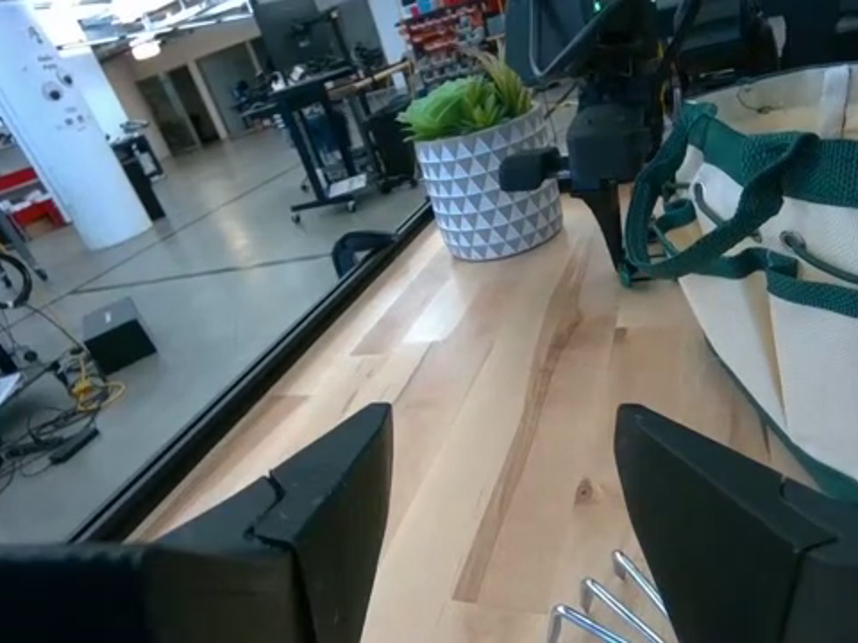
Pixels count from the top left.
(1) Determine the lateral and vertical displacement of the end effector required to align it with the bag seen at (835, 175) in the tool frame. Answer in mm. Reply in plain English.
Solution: Move the gripper 103 millimetres right and 39 millimetres up.
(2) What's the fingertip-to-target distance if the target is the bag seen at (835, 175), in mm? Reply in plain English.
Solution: 136 millimetres.
